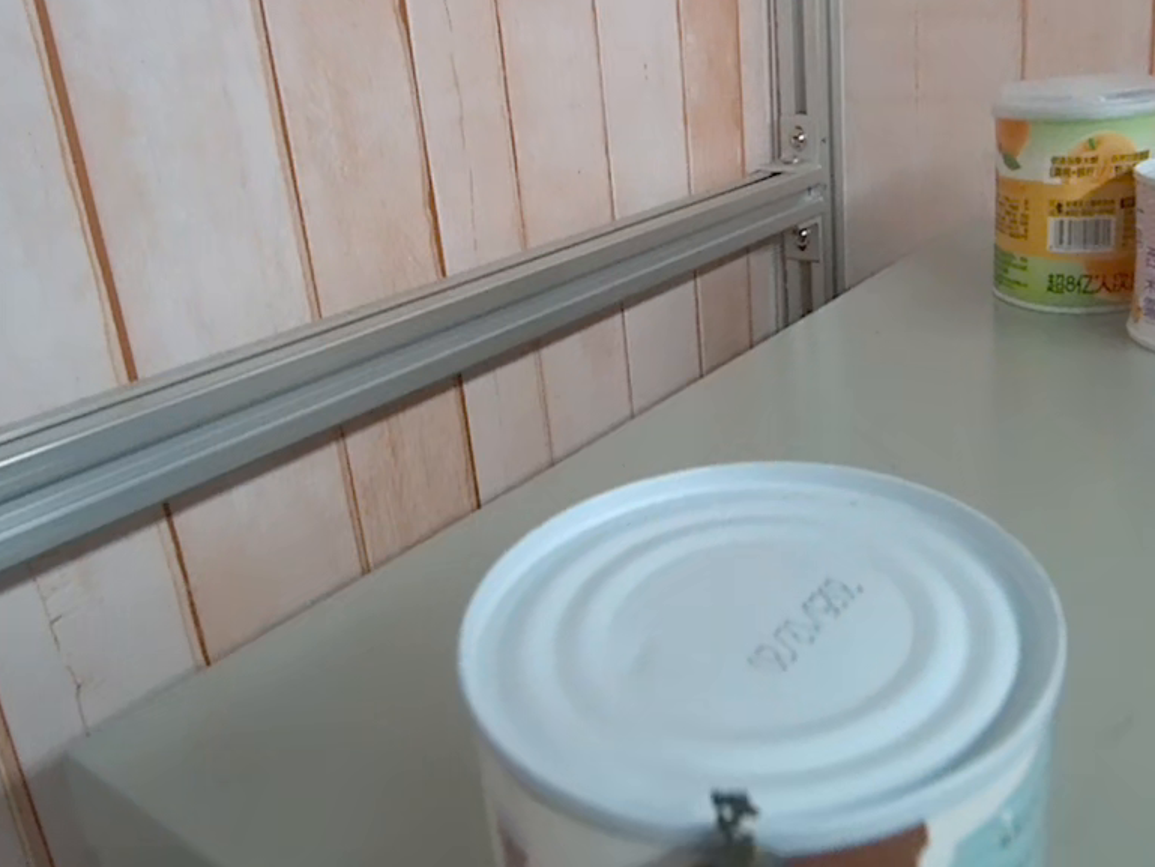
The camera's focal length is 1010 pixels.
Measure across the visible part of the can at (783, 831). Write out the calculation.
Physical size ≈ 6.0 cm
Edge pixels: (491, 821), (1042, 841)
Size in the image = √((1042 − 491)² + (841 − 821)²) = 551 px
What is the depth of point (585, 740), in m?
0.110
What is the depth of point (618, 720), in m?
0.112
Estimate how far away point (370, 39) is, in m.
0.420
